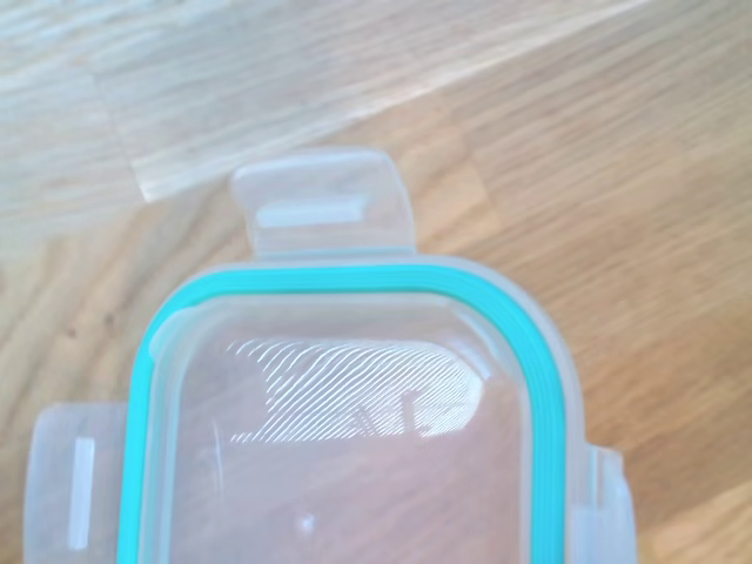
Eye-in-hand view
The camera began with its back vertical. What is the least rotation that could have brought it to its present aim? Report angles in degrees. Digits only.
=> 81
